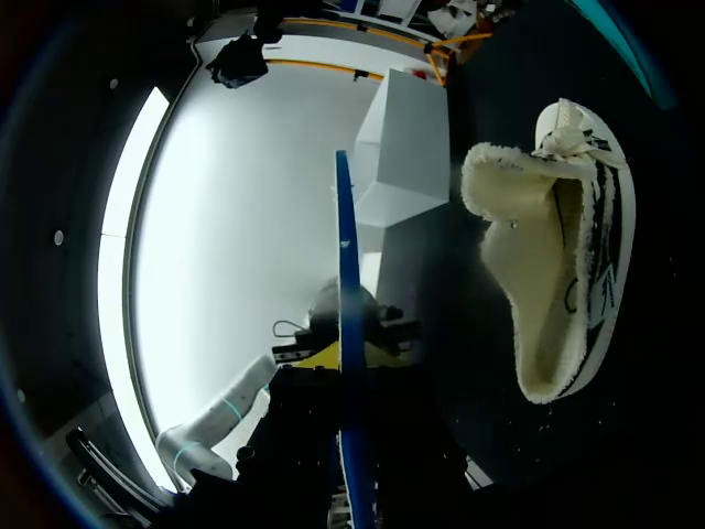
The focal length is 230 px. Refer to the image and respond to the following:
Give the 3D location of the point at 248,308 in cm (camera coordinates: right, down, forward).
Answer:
(-74.8, 32.9, 151.1)

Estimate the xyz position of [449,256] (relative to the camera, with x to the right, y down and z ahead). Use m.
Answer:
(0.162, -0.009, 0.370)

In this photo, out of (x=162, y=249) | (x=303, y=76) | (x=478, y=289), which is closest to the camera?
(x=478, y=289)

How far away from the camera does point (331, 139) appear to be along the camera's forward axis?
5.245 ft

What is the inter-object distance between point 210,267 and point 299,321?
2.493 feet

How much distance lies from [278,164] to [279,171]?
0.182ft

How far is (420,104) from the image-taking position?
38.1cm

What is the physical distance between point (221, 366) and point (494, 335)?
1848mm

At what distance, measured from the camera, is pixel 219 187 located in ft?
4.807

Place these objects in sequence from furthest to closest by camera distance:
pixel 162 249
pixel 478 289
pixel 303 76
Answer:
pixel 303 76 → pixel 162 249 → pixel 478 289

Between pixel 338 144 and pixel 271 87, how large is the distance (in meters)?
0.864

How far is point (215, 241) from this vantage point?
1.467 m

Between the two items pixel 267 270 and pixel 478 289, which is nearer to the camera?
pixel 478 289

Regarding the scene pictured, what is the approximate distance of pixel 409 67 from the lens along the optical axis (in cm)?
157.9

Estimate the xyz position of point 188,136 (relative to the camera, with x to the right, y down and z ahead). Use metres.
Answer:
(-1.407, -1.069, 1.398)

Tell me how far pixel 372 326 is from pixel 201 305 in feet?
5.641

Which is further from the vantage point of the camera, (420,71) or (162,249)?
(420,71)

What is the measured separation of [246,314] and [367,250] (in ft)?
3.217

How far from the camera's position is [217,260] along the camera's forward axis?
1.472 m

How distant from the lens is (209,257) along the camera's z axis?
1460 mm

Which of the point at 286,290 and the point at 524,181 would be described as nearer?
the point at 524,181

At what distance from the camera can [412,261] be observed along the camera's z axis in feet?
1.689

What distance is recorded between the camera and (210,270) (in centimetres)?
146.3
